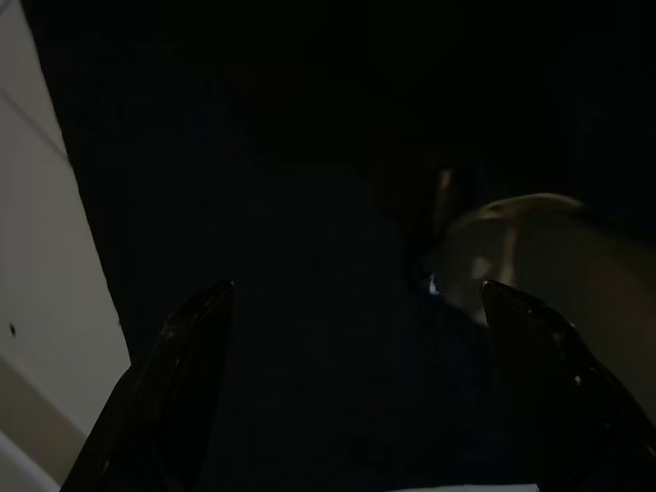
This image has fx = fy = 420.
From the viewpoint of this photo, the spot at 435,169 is 59.0 centimeters away.
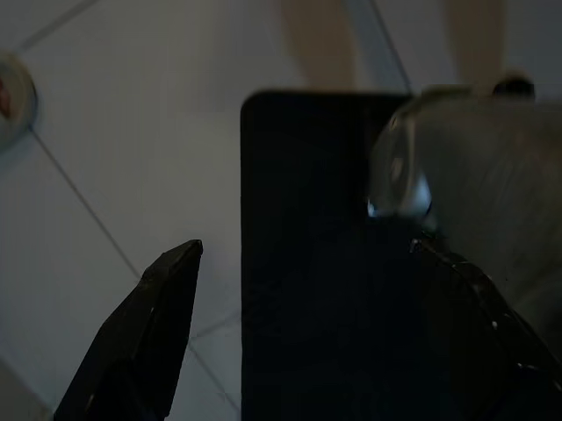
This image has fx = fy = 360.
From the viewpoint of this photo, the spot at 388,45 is 54.9 centimeters away.
